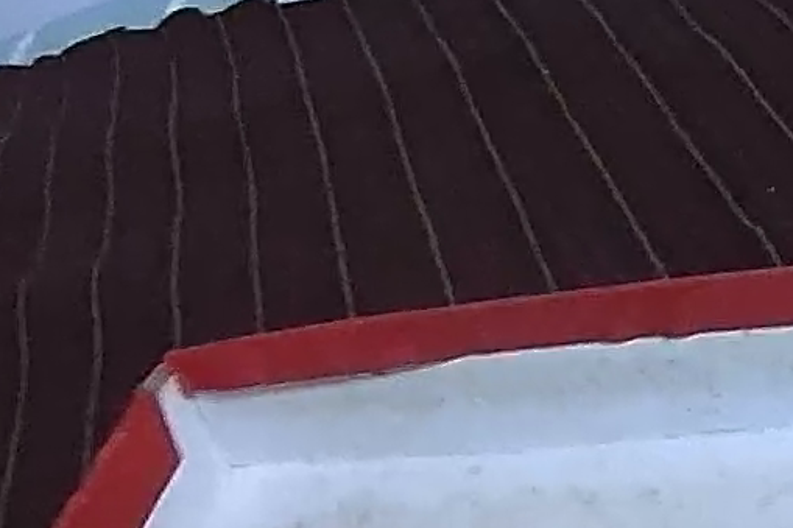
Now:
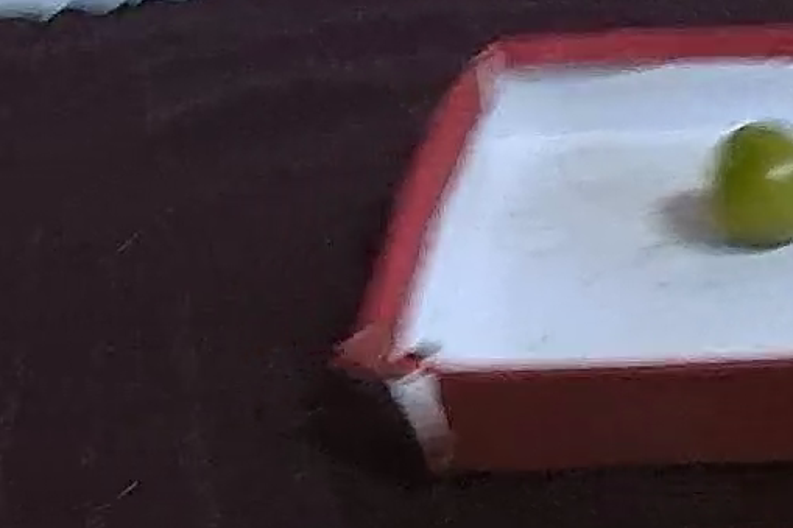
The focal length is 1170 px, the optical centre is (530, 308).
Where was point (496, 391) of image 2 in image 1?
out of view
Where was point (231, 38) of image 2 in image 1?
[31, 164]
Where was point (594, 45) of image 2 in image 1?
[330, 334]
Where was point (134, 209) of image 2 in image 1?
out of view
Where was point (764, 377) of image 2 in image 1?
out of view
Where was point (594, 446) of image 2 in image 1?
out of view
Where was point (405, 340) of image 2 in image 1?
out of view
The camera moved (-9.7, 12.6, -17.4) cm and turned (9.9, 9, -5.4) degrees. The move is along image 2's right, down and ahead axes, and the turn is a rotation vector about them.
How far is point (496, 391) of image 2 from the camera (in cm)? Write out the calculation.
Same point in image 1: out of view, so can't triangulate
Estimated depth ≈ 23.1 cm
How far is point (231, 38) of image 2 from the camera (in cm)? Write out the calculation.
Same point in image 1: (31, 164)
Lens distortion: too large to triangulate
Estimated depth ≈ 54.9 cm
